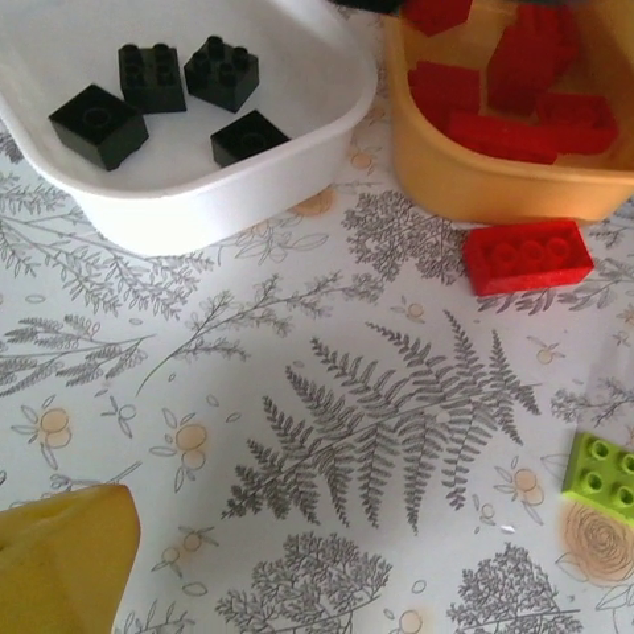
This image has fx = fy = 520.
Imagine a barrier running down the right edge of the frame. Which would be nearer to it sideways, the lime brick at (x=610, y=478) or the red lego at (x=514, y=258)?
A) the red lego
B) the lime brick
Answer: B)
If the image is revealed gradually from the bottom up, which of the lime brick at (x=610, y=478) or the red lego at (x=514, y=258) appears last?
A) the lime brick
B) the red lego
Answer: B)
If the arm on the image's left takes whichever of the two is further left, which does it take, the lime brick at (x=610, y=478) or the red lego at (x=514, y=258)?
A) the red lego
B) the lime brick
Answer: A)
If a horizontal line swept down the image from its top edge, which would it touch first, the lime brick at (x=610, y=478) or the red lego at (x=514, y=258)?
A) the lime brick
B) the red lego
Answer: B)
